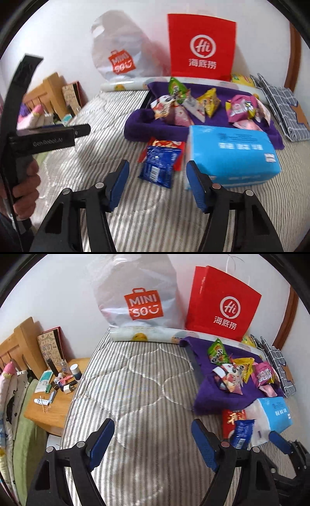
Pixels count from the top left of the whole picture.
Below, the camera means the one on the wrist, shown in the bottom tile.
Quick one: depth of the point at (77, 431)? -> 15.6cm
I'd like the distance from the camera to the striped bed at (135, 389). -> 21.9cm
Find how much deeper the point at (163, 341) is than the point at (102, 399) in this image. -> 11.6cm
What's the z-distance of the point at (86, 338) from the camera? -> 45.7cm
